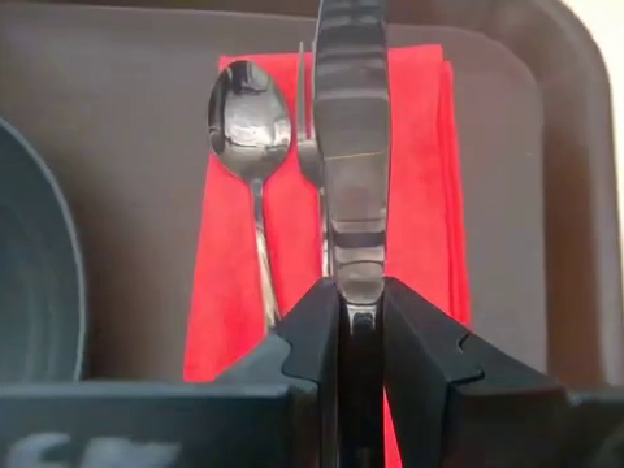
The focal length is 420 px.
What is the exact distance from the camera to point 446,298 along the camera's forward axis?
16.9 cm

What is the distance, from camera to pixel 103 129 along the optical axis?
21.4cm

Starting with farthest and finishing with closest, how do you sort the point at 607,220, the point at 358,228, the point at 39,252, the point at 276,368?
the point at 39,252
the point at 607,220
the point at 358,228
the point at 276,368

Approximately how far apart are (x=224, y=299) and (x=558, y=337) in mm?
135

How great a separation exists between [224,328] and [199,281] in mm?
23

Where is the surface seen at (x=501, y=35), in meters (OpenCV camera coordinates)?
(0.089, -0.093, 0.194)

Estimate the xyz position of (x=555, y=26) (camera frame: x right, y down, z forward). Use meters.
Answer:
(0.109, -0.093, 0.185)

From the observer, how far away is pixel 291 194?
191mm

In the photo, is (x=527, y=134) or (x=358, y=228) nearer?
(x=358, y=228)

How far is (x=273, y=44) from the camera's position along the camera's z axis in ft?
0.705

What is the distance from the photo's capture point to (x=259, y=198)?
192mm

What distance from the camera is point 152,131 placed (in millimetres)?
211

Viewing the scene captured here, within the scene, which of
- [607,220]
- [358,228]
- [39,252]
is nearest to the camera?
[358,228]

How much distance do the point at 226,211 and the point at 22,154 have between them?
0.288ft

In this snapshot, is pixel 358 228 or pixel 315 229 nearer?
pixel 358 228

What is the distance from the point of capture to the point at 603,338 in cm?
15.2

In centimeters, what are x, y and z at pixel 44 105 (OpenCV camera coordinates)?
(-14.0, -6.7, 22.1)

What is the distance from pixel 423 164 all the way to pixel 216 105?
0.098 meters

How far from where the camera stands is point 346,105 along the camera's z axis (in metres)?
0.102

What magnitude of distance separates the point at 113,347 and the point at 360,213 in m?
0.141

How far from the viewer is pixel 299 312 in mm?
84

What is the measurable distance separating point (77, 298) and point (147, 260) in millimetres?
32

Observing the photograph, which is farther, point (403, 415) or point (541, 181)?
point (541, 181)
